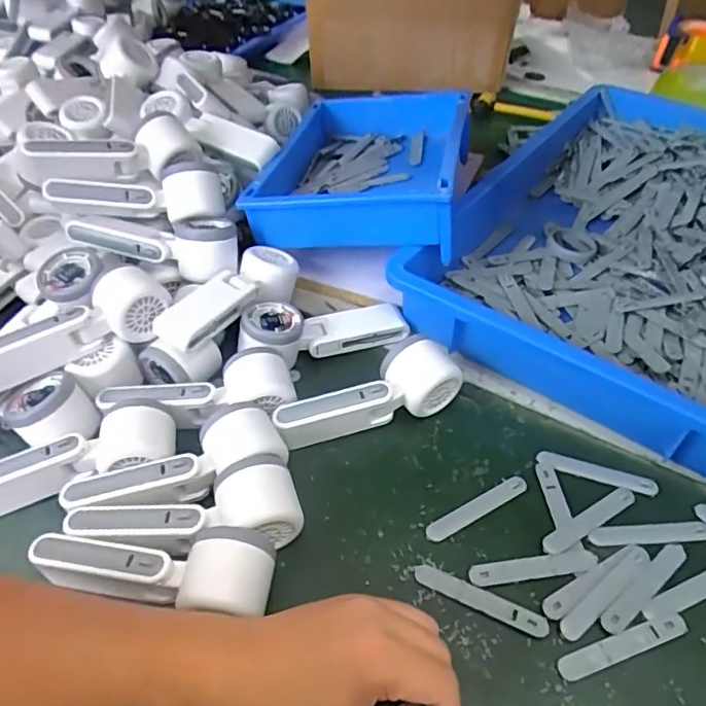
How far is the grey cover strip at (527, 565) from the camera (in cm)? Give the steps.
Edge pixels: (470, 581), (597, 555)
True size ≈ 9.6 cm
Size in pixels = √((597 - 470)² + (581 - 555)²) = 130 px
Focal length ≈ 570 px
Distance = focal length · true size / size in pixels = 570 · 9.6 / 130 = 42.1 cm
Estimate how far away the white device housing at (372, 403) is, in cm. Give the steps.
Edge pixels: (288, 446), (453, 360)
True size ≈ 16.6 cm
Size in pixels = √((453 - 288)² + (446 - 360)²) = 186 px
Distance = focal length · true size / size in pixels = 570 · 16.6 / 186 = 50.9 cm
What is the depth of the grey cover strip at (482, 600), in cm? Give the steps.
Edge pixels: (413, 569), (549, 632)
True size ≈ 10.8 cm
Size in pixels = √((549 - 413)² + (632 - 569)²) = 150 px
Distance = focal length · true size / size in pixels = 570 · 10.8 / 150 = 41.0 cm
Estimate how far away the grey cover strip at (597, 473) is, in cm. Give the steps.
Edge pixels: (536, 457), (658, 490)
True size ≈ 10.6 cm
Size in pixels = √((658 - 536)² + (490 - 457)²) = 126 px
Distance = focal length · true size / size in pixels = 570 · 10.6 / 126 = 48.0 cm
